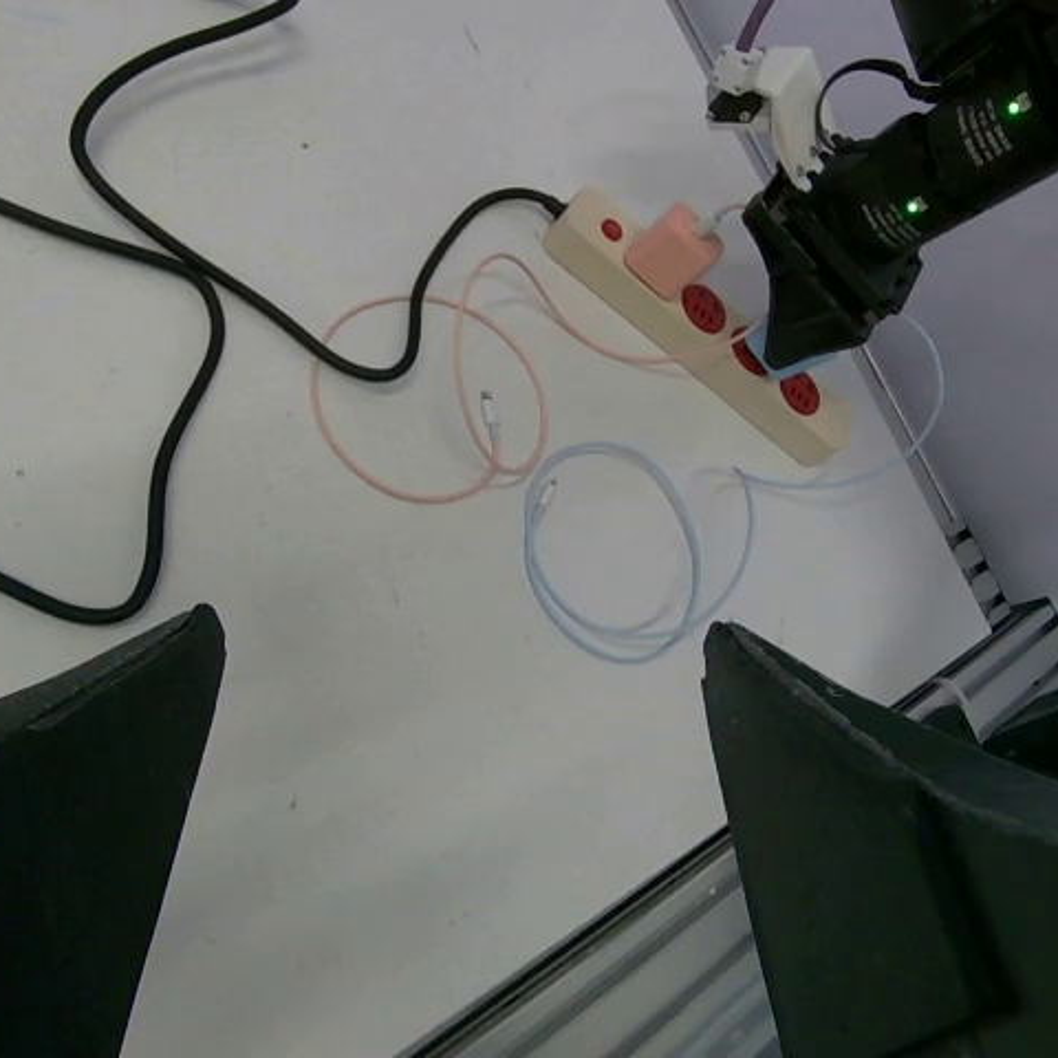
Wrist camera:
The physical width of the pink plug comes out to four centimetres.
The photo places the beige power strip at a depth of fifty-eight centimetres.
In camera coordinates, the pink plug has a depth of fifty-two centimetres.
